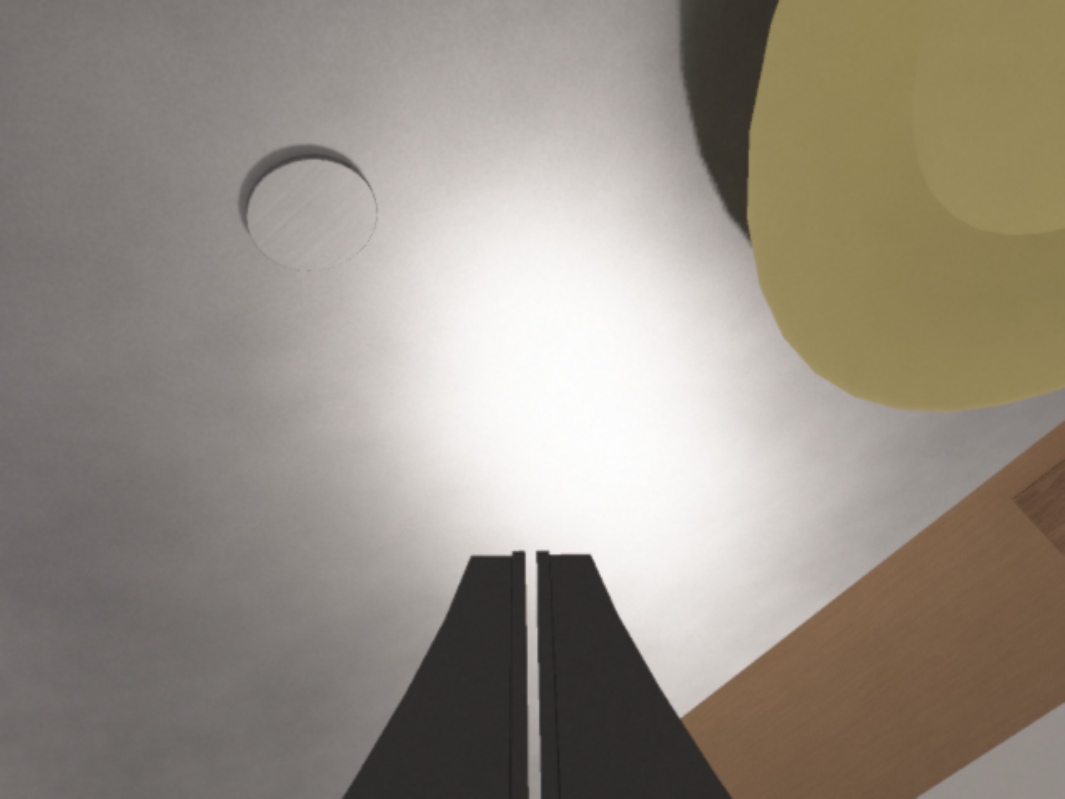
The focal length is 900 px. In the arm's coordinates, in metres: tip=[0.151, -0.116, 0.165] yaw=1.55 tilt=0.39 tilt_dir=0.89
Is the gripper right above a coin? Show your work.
Coin: at (312, 212)
Spot straight below the gripper: (344, 117)
Offset right in the picture ≈ -0.009 m
Offset up in the picture ≈ -0.017 m
Picture right, in the arm's axes = (cos(yaw), sin(yaw)) = (cos(1.55), sin(1.55)) = (0.021, 1.000)
Picture up, in the arm's axes = (-sin(yaw), cos(yaw)) = (-1.000, 0.021)
Move = offset right × picture right + offset up × picture up = -0.009 × (0.021, 1.000) + (-0.017) × (-1.000, 0.021) = (0.017, -0.009) m
Goal = tip + move = (0.151, -0.116) + (0.017, -0.009) = (0.168, -0.125) m
Distance to move = √(0.017² + (-0.009)²) = 0.019 m
Lined up (within 0.02 m)? 0.019 < 0.02, so yes
